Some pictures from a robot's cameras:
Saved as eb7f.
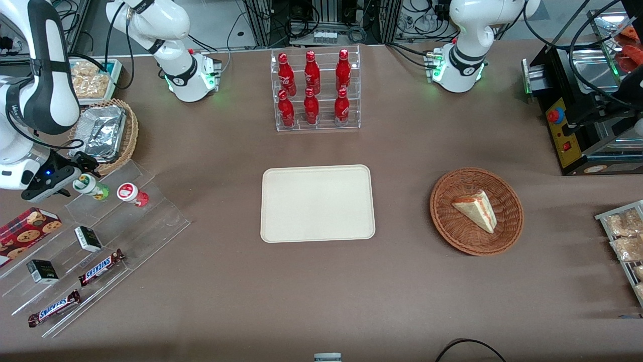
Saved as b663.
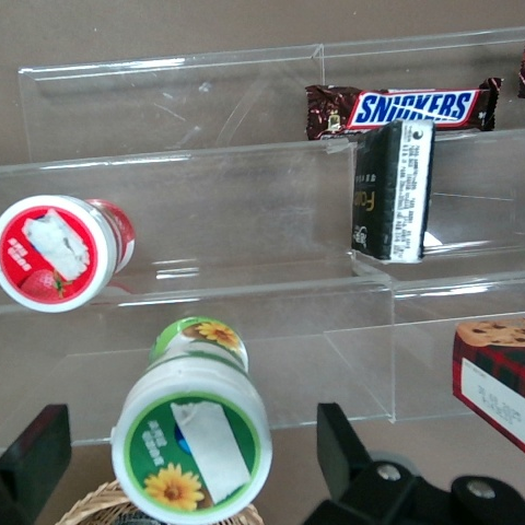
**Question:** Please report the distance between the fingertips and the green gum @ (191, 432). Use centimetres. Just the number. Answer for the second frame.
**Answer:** 1.5

